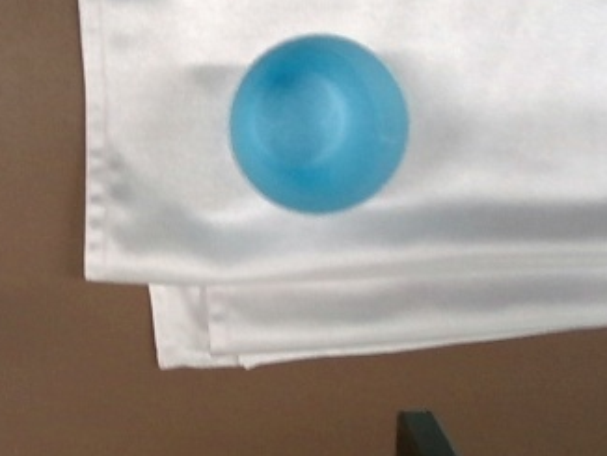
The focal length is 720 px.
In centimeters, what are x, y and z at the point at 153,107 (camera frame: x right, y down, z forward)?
(-7.9, -6.3, 37.0)

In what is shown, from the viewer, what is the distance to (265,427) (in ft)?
1.346

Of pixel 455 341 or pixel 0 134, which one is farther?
pixel 455 341

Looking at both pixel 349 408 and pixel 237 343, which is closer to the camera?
pixel 237 343

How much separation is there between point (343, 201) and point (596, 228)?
15.5cm

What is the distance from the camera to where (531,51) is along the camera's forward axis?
15.28 inches

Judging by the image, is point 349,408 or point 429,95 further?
point 349,408

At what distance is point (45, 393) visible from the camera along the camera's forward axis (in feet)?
1.289

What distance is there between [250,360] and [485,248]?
0.456 ft

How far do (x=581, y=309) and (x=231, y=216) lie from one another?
19.7 centimetres

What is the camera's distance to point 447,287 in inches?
15.75

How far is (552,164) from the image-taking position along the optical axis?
0.397 m

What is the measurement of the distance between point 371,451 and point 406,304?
8.8 centimetres

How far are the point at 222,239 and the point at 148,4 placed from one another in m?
0.128

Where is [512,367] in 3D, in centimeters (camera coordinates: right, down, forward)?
(11.5, 7.7, 42.0)

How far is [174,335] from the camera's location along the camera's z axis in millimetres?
394

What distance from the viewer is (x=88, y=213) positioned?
14.42 inches

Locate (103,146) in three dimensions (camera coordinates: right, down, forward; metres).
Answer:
(-0.105, -0.043, 0.370)

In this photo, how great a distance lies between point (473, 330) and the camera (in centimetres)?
40.7

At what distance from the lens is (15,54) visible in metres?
0.361

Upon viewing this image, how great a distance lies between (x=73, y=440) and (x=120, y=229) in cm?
12.5
